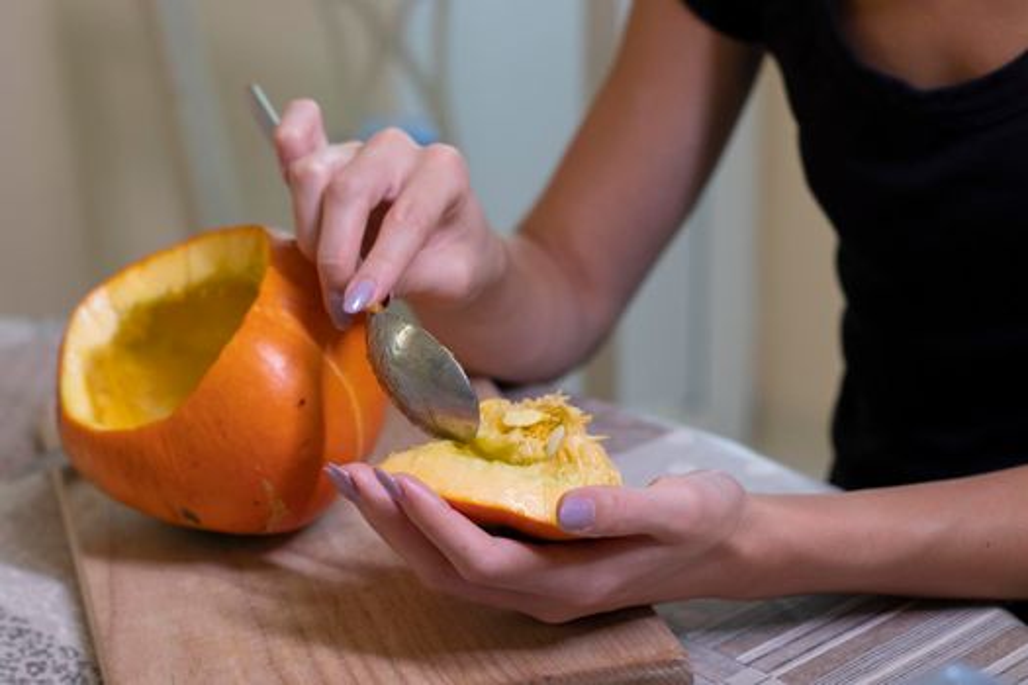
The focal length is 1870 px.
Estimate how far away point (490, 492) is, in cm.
77.2
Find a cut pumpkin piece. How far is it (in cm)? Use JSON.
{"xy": [514, 464], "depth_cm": 80.3}
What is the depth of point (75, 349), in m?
0.959
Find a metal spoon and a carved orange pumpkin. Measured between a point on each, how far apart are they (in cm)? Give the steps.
Metal spoon: at (406, 355), depth ≈ 83.8 cm
Carved orange pumpkin: at (216, 384), depth ≈ 87.4 cm
Gap across the image ≈ 9.2 cm
Depth gap = 87.4 − 83.8 = 3.6 cm
Straight-line distance = √(gap across the image² + depth gap²) = √(9.2² + 3.6²) = 9.9 cm
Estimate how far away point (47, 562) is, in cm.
93.7
